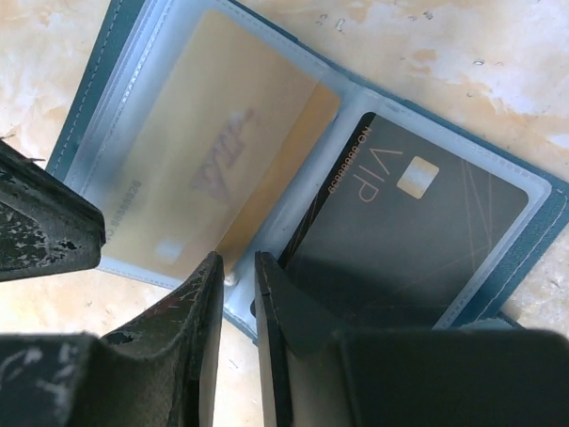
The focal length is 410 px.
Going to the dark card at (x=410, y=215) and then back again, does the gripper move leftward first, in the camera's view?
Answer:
no
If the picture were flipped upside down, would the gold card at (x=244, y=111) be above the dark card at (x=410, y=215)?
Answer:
no
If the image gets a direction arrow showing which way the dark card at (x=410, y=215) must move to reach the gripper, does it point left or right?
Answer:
left
